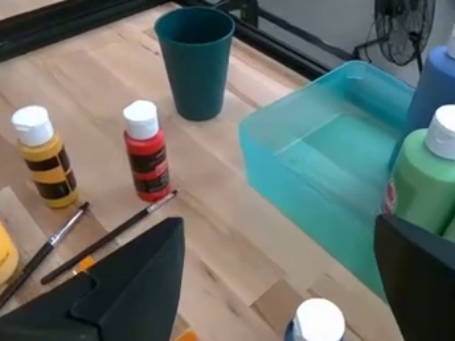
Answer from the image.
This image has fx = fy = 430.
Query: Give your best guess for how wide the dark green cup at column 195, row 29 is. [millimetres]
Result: approximately 67 millimetres
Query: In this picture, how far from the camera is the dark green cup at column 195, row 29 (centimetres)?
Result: approximately 47.9 centimetres
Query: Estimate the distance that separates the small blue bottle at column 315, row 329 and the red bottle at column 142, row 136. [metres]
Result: approximately 0.208 metres
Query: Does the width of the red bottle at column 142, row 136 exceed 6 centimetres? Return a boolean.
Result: false
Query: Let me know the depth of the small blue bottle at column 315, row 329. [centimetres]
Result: approximately 22.7 centimetres
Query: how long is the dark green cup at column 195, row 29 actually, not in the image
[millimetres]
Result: approximately 120 millimetres
